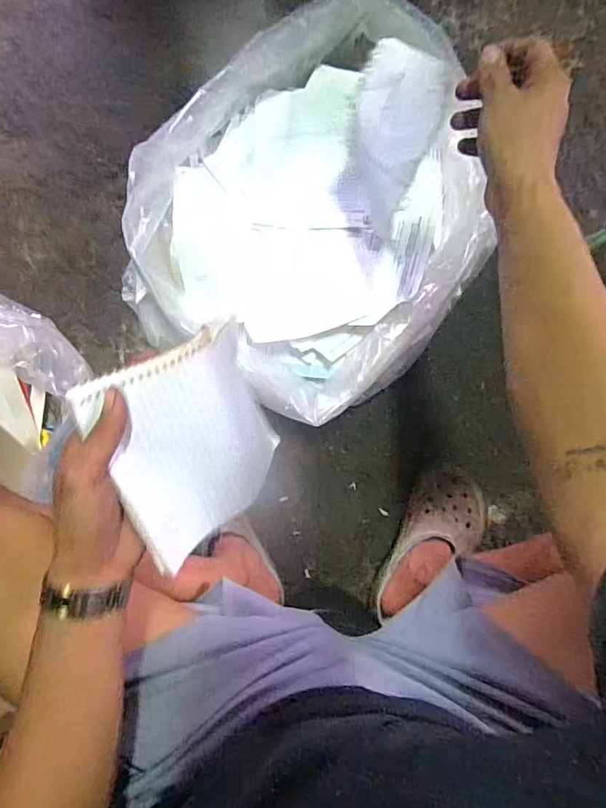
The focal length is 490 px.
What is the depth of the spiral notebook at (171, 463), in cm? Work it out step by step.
Endpoints: (85, 383), (173, 576)
True span ≈ 17.2 cm
Apparent span = √((173 − 85)² + (576 − 383)²) = 212 px
Depth = focal length × true span ÷ apparent span = 490 × 17.2 ÷ 212 = 39.8 cm
